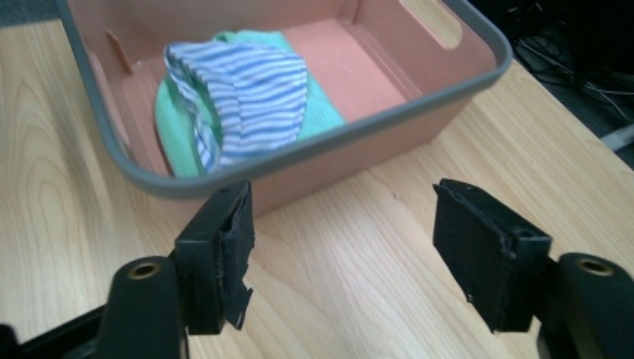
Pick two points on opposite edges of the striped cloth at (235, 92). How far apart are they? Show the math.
True span ≈ 10.0 cm
Opposite edges: (187, 109), (306, 68)
Span in pixels = sqrt((306 - 187)^2 + (109 - 68)^2) = 126 px
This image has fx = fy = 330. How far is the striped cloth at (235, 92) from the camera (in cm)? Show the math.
Distance from the camera = focal length * true span / span in pixels = 330 * 10.0 / 126 = 26.2 cm
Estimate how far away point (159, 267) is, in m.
0.066
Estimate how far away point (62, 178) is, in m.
0.228
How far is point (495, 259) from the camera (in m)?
0.071
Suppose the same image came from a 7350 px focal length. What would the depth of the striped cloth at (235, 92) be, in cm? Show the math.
Distance from the camera = focal length * true span / span in pixels = 7350 * 10.0 / 126 = 583.3 cm
